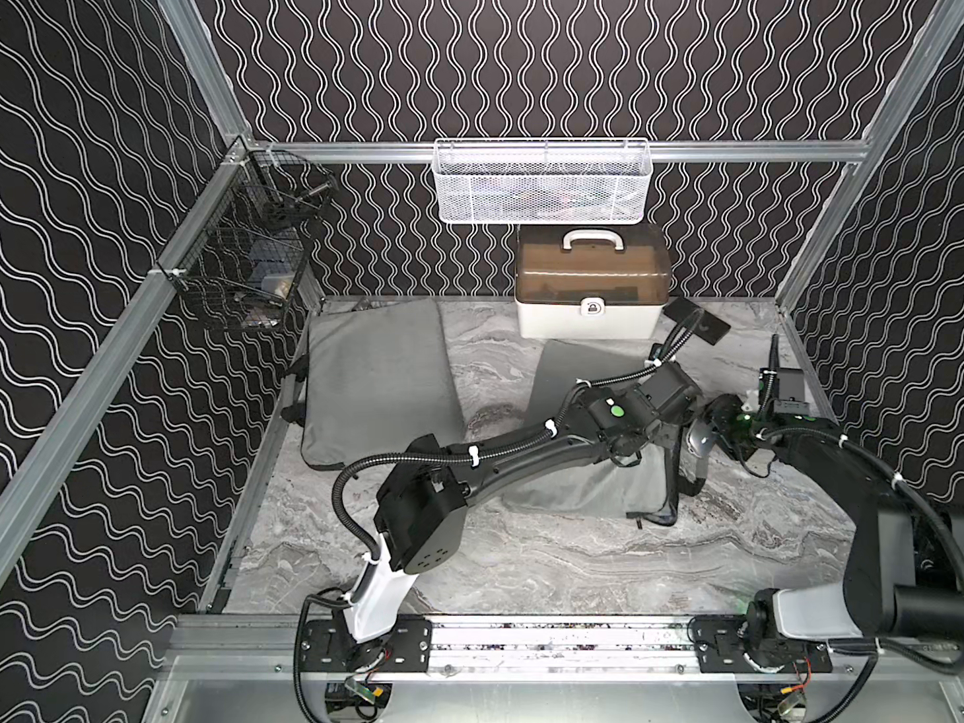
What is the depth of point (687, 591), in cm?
81.7
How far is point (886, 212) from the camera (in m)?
0.919
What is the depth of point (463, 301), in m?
1.251
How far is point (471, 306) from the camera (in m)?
1.220
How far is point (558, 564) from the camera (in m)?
0.837
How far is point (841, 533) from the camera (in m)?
0.872
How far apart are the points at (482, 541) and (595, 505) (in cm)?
21.0
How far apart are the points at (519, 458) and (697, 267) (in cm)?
86.5
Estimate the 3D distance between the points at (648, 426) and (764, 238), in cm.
72.9
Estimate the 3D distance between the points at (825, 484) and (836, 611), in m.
0.135
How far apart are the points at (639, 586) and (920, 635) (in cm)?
43.3
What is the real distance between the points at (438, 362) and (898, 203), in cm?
93.6
